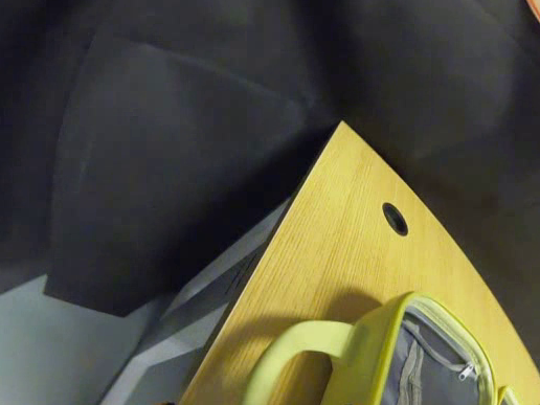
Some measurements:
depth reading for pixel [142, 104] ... 45.7 centimeters.
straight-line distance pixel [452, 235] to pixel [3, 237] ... 86.9 centimeters.
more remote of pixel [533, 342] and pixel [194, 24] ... Pixel [533, 342].
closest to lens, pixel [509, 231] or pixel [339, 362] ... Pixel [339, 362].
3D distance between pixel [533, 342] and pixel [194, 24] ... 99.9 centimeters.
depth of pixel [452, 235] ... 56.7 centimeters.
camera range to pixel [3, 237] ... 50.4 centimeters.
